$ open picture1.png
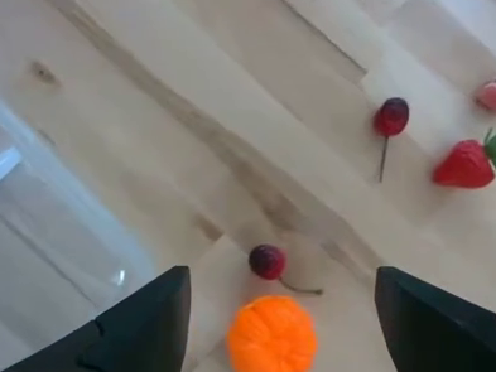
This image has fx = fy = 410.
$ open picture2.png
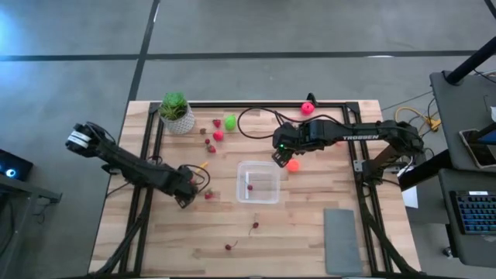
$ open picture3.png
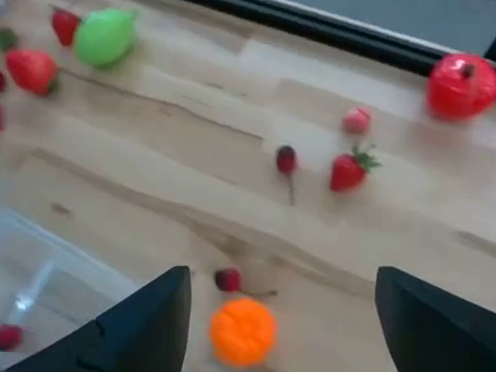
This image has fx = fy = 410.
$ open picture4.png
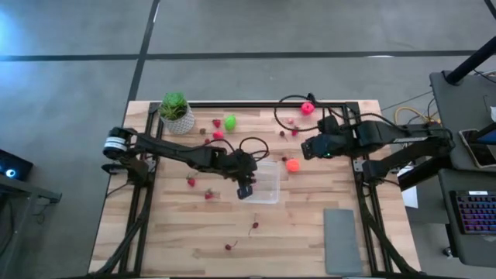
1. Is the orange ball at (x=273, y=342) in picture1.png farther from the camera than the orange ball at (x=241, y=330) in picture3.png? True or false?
false
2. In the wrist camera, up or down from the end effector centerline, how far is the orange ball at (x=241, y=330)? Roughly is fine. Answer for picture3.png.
down: 0.14 metres
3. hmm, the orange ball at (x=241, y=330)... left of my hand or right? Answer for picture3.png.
left
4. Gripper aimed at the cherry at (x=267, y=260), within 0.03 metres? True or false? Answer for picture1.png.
false
